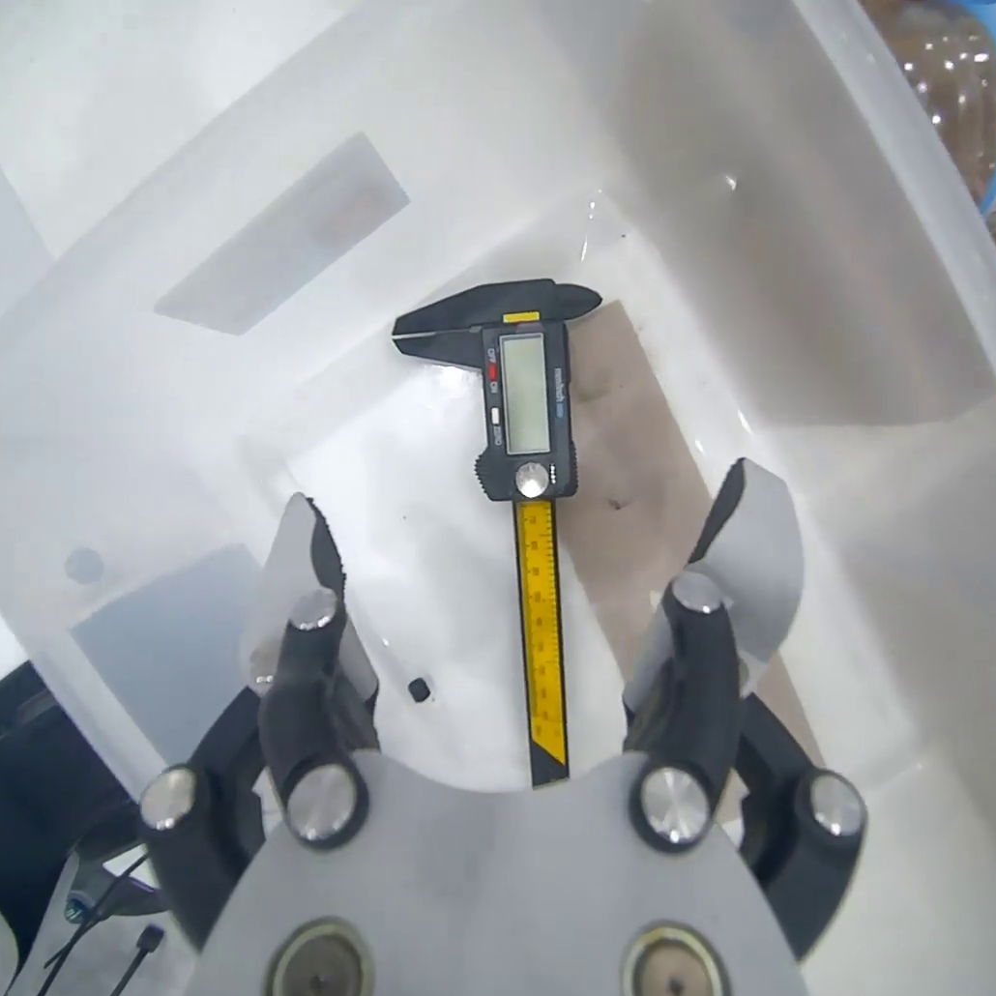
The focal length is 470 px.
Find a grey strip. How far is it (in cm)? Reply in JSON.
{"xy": [348, 192], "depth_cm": 10.0}
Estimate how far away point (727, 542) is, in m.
0.091
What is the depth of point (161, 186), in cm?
7.6
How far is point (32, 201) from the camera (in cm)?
17.0
